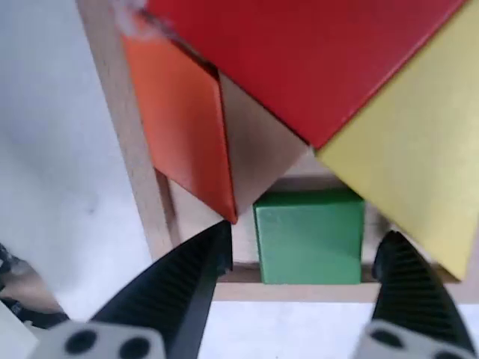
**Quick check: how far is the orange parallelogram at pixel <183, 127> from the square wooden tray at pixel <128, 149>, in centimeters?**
2.3 cm

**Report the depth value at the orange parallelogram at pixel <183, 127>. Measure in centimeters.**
11.1 cm

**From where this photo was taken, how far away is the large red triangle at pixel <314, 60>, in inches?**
3.8 in

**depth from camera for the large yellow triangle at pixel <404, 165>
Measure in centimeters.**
10.9 cm

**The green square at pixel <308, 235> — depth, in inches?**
5.0 in

